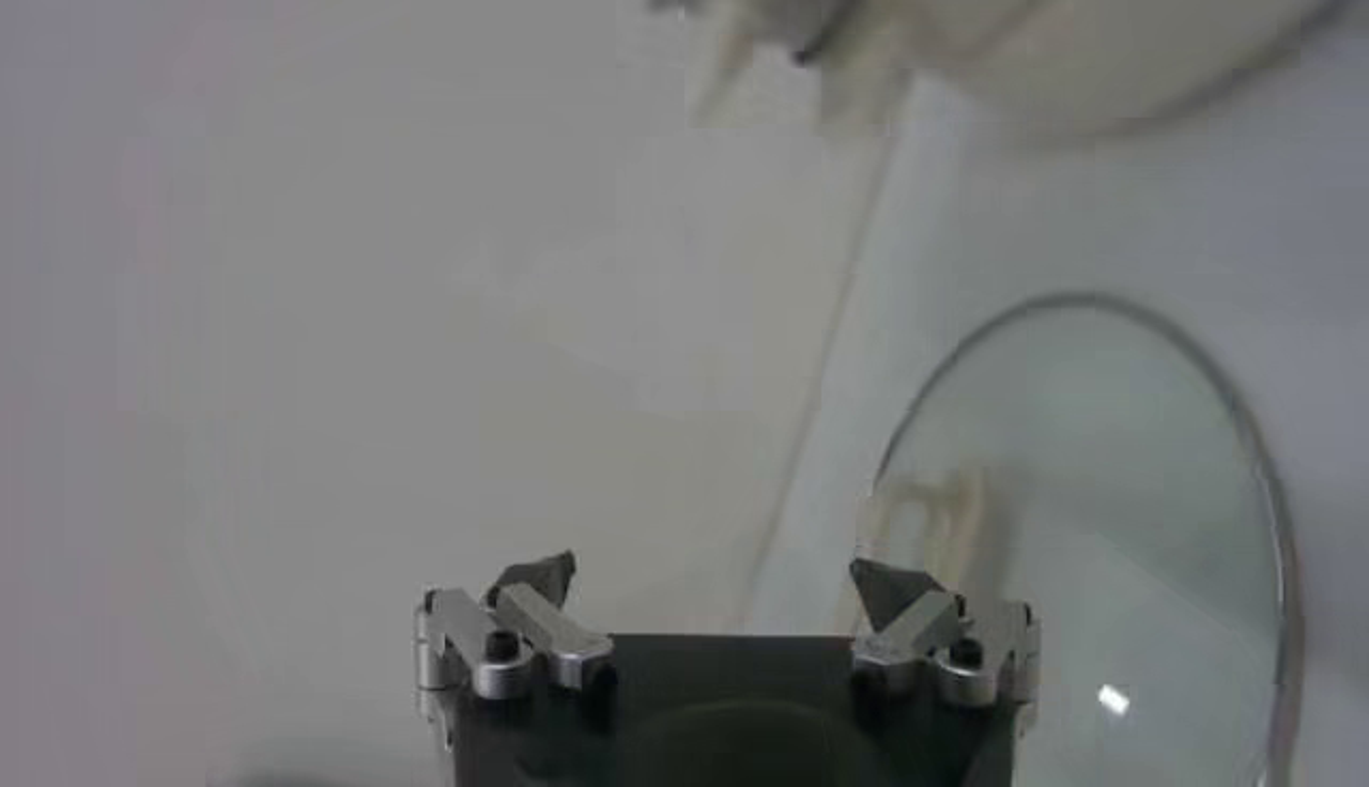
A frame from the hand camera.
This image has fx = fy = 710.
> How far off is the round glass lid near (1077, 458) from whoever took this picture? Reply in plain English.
That's 29.2 cm.
